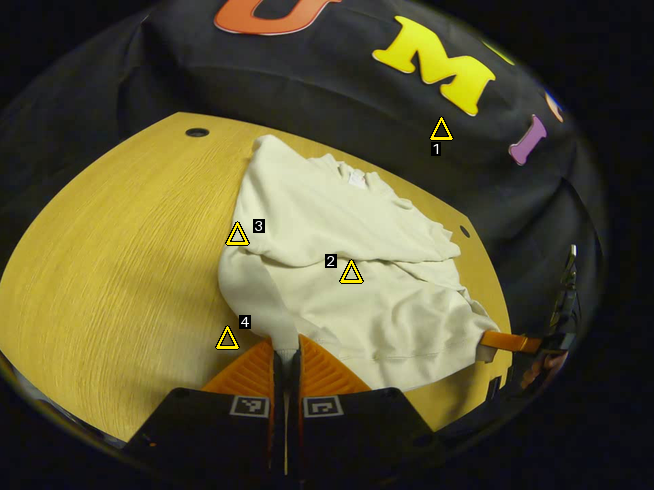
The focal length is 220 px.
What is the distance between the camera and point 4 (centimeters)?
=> 15 centimetres
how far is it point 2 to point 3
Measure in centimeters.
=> 13 centimetres
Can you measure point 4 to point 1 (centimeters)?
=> 68 centimetres
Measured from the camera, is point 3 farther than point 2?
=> No
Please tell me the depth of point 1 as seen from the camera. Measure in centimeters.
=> 46 centimetres
